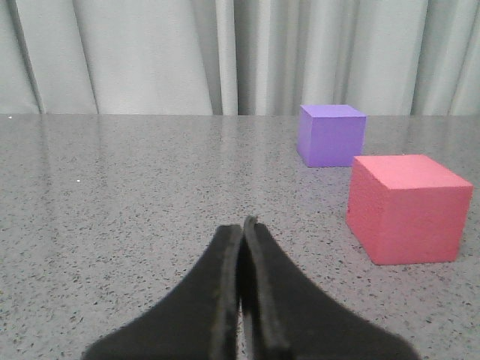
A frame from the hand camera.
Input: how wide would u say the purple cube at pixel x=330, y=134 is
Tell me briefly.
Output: Close to 79 mm.
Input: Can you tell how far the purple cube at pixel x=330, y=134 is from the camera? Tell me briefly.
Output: 409 mm.
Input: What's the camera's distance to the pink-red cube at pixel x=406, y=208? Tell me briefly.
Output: Its depth is about 240 mm.
